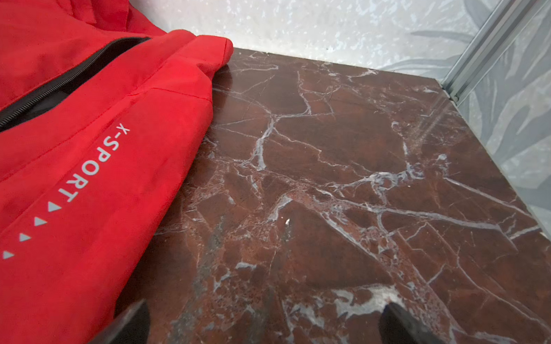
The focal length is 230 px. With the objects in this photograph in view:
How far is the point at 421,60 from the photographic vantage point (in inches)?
16.71

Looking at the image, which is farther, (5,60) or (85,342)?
(5,60)

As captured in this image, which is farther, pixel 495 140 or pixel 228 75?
pixel 495 140

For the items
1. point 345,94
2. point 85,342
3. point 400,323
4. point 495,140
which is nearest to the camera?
point 400,323

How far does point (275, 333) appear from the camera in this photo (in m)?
0.145

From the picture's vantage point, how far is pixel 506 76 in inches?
14.67

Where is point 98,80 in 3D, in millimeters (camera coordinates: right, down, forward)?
(-141, -68, 181)

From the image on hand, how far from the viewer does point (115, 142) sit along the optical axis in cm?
14.6

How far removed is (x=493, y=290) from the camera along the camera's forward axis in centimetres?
19.0

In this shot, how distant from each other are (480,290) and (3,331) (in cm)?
28.8

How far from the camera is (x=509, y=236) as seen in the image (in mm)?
226

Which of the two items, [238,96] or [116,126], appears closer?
[116,126]

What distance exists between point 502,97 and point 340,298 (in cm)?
40.4

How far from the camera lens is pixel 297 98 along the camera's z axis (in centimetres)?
30.8

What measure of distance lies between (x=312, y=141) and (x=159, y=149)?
0.157 m

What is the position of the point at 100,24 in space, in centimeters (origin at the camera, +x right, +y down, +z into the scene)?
(-22.2, -17.4, 28.8)

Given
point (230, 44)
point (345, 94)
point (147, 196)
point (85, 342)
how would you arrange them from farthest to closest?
point (345, 94)
point (230, 44)
point (147, 196)
point (85, 342)

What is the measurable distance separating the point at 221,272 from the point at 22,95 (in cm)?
19.3

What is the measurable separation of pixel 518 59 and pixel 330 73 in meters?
0.262

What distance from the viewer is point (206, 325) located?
141mm

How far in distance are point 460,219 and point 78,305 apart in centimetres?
29.3

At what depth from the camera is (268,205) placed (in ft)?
0.664

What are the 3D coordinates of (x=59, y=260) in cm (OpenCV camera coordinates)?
(-10.6, 4.0, 10.7)
